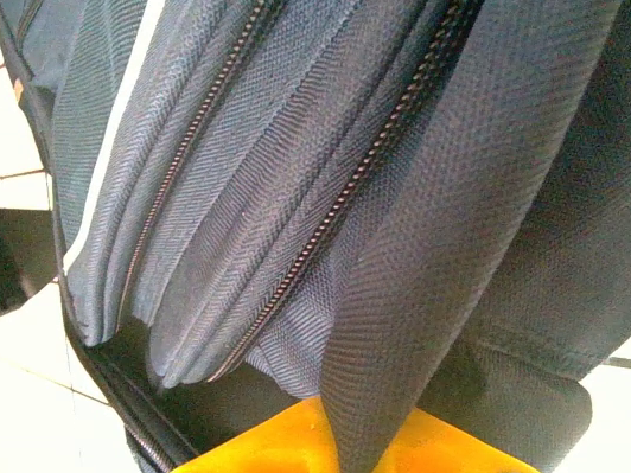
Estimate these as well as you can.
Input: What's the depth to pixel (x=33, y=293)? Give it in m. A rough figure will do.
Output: 0.29
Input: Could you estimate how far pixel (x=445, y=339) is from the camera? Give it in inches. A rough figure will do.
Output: 3
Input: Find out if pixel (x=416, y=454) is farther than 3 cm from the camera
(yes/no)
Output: yes
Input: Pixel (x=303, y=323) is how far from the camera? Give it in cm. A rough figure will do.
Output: 11
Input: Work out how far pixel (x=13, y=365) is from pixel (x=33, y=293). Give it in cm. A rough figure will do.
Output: 29
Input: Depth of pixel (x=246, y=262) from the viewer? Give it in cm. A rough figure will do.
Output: 11
